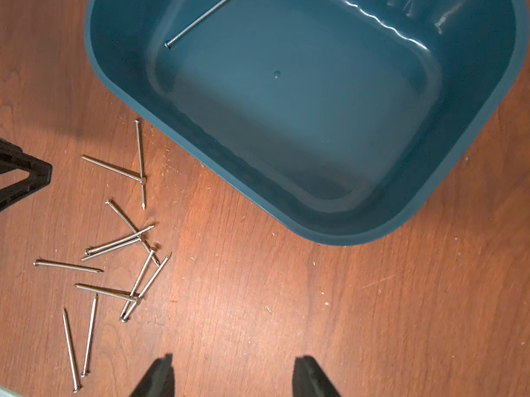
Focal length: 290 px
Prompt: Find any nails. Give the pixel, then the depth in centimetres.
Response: (122, 245), 26.1 cm

